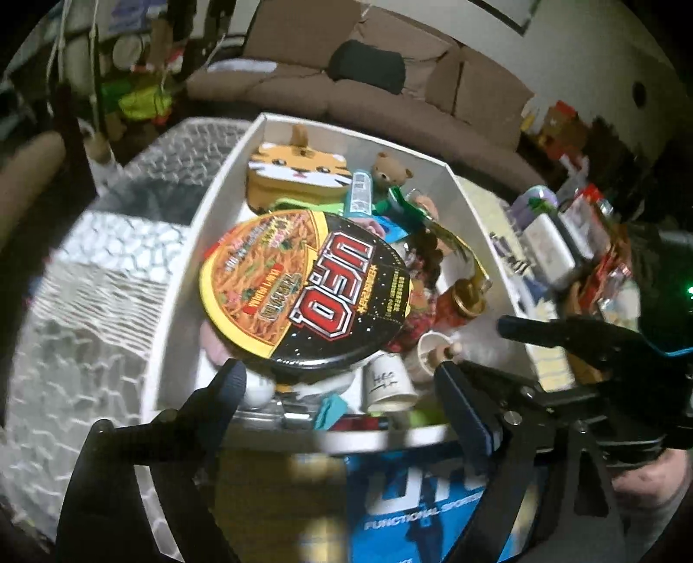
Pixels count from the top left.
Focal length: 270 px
Along the camera's viewing axis, the surface at [446, 470] is 17 cm out.
The surface at [289, 165] lies at roughly 32 cm from the camera.
Of the surface at [501, 154] and the surface at [199, 265], the one with the larger depth is the surface at [501, 154].
A straight line from the white box at [216, 182] to the surface at [501, 154] would be 141 cm long.
